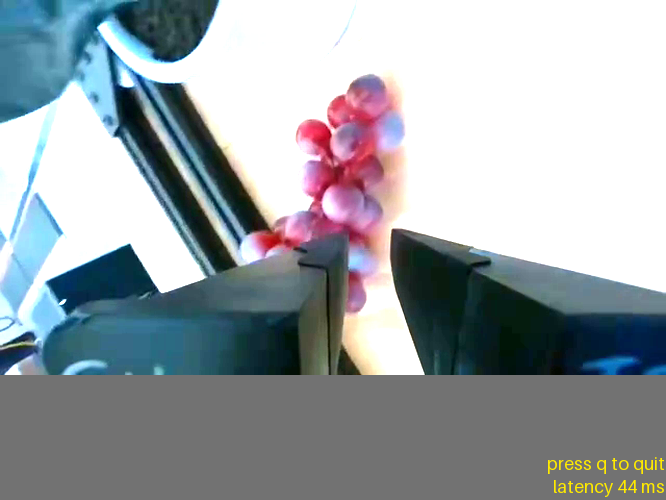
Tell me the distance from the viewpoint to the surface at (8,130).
1883 millimeters
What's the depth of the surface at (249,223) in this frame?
209 millimeters
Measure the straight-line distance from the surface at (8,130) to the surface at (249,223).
2480 millimeters
